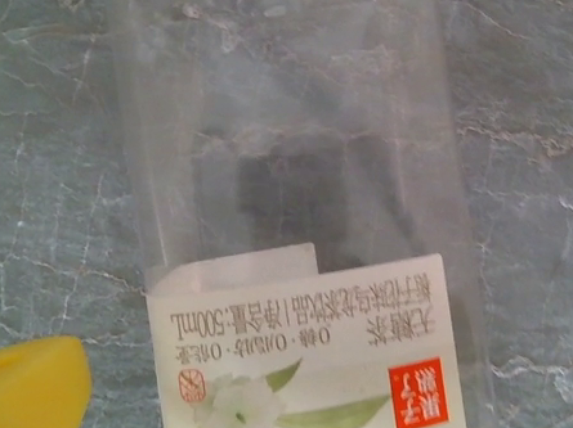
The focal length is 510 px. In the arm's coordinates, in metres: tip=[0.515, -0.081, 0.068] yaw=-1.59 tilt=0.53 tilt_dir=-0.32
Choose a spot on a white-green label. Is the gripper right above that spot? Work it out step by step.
White-green label: at (303, 379)
Going straight down, the gripper lands at: (338, 363)
Offset right in the image: about -0.007 m
Offset up in the image: about -0.002 m
Image right, in the arm's axes = (cos(yaw), sin(yaw)) = (cos(-1.59), sin(-1.59)) = (-0.019, -1.000)
Image up, in the arm's axes = (-sin(yaw), cos(yaw)) = (1.000, -0.019)
Move = offset right * image right + offset up * image up = -0.007 * (-0.019, -1.000) + (-0.002) * (1.000, -0.019) = (-0.002, 0.007) m
Goal = tip + move = (0.515, -0.081) + (-0.002, 0.007) = (0.513, -0.074) m
Distance to move = sqrt((-0.002)^2 + 0.007^2) = 0.007 m
Lined up (within 0.02 m)? 0.007 < 0.02, so yes
